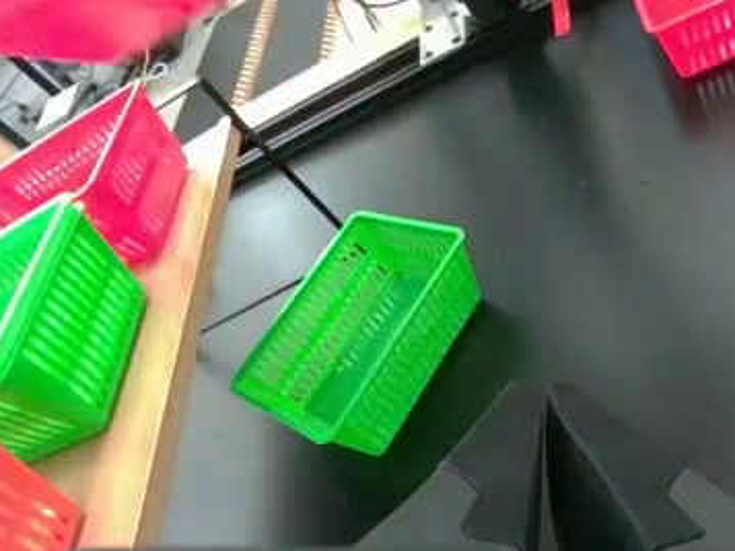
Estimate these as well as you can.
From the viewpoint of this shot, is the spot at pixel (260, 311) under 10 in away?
No.
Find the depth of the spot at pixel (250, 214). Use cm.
81.7
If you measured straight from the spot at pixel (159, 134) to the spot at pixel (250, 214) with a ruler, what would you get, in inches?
13.1
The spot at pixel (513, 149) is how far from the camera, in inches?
24.0
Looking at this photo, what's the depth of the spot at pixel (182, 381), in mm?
361
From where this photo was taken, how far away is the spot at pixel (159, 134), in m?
0.486
